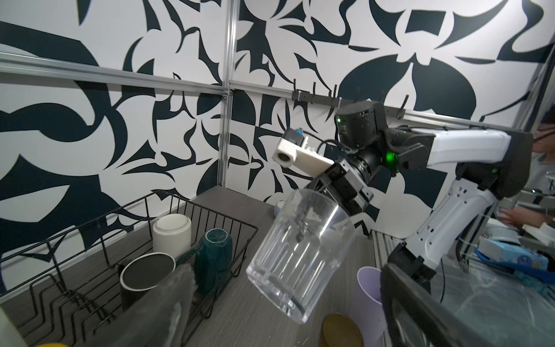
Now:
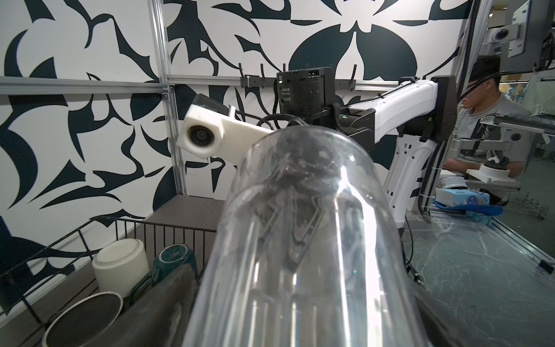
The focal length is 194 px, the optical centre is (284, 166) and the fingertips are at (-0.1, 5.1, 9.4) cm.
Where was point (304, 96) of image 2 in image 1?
[357, 131]
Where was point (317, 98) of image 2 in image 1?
[368, 130]
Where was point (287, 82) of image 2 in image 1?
[344, 121]
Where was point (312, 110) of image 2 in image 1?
[365, 140]
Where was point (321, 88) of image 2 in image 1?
[372, 121]
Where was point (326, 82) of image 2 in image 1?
[377, 115]
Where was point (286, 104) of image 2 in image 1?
[343, 136]
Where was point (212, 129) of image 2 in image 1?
[289, 157]
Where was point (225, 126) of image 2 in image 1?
[298, 155]
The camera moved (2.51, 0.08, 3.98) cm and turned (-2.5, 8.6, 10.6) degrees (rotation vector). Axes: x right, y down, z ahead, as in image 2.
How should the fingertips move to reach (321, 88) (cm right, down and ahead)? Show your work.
Match in image 1: (372, 121)
Lens distortion: small, but non-square pixels can throw off triangulation
Depth: about 22.2 cm
Right of the camera: about 4.3 cm
Down from the camera: about -8.2 cm
From the fingertips = (right, down, depth) - fingertips = (4.3, -8.2, 22.2) - (-0.1, 5.1, 9.4) = (4.4, -13.3, 12.8) cm
If I closed now, would that point be between the fingertips? no
